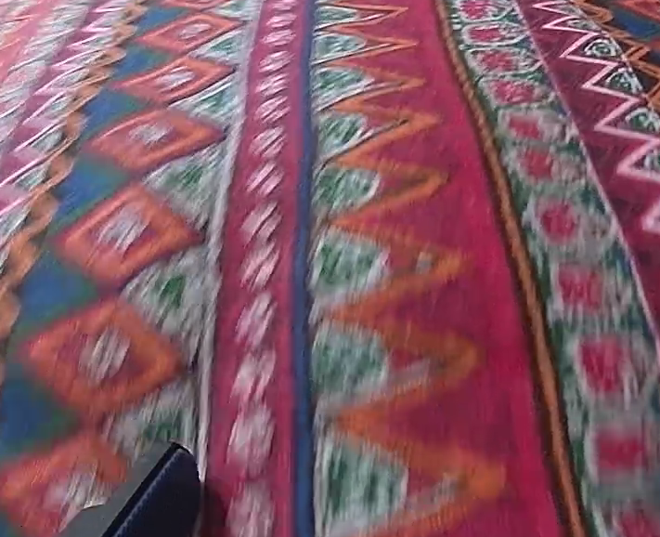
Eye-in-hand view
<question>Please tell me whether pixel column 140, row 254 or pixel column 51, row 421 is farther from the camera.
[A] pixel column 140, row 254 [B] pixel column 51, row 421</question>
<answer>A</answer>
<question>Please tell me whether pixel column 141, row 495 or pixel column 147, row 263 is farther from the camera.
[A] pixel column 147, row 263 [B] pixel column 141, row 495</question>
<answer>A</answer>
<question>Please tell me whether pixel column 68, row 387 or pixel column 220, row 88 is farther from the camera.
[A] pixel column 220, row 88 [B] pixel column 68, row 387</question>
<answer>A</answer>
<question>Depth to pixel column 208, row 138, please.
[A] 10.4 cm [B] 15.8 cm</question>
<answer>B</answer>
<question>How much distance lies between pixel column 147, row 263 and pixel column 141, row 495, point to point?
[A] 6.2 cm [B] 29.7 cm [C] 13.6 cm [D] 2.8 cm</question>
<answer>A</answer>
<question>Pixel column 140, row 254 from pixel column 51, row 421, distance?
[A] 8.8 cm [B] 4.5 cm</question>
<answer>B</answer>
